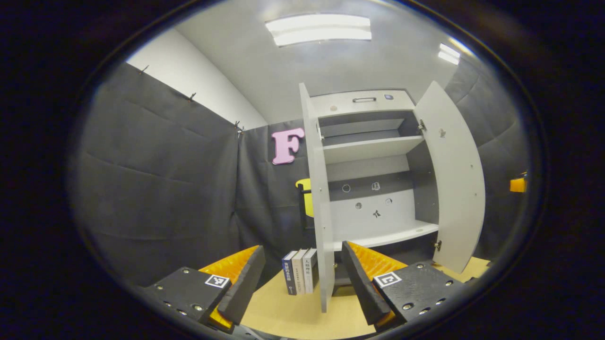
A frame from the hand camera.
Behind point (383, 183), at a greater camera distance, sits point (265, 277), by 188 millimeters.
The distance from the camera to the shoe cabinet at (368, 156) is 755 millimeters.
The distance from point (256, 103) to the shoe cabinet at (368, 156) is 2198 millimeters.
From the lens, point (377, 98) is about 573 millimeters away.
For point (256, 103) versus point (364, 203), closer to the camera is point (364, 203).
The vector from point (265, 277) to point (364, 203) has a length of 1044 millimeters.
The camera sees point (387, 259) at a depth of 96 millimeters.
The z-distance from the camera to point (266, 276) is 942 millimeters.
